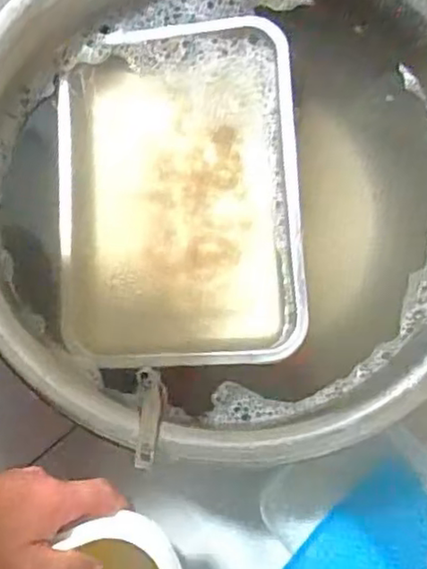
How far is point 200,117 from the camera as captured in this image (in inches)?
23.57

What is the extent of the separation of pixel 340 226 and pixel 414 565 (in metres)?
0.319

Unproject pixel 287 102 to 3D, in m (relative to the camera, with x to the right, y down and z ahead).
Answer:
(0.065, -0.164, 0.593)

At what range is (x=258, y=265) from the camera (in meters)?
0.582

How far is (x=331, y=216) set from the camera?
26.54 inches

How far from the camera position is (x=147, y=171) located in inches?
23.46

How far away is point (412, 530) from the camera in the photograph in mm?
580

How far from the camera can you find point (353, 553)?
1.848 feet

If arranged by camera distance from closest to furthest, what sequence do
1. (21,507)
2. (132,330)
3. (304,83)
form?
(21,507), (132,330), (304,83)

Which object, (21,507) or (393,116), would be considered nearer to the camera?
(21,507)

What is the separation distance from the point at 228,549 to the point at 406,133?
419mm

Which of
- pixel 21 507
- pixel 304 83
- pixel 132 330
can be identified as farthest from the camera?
pixel 304 83

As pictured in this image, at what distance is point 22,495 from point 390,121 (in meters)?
0.460

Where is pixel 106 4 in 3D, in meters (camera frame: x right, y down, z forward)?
(-0.099, -0.256, 0.581)

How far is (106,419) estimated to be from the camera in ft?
1.580

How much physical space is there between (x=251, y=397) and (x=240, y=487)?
0.126 m

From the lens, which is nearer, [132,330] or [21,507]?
[21,507]

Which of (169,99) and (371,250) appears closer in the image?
(169,99)

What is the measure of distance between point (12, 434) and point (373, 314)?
37.9 cm

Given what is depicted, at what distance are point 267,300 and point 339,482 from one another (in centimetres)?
17.2

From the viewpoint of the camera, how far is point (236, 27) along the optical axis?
0.599 metres

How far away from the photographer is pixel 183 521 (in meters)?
0.607

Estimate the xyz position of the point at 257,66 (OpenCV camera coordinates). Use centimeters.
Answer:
(3.8, -19.9, 59.7)
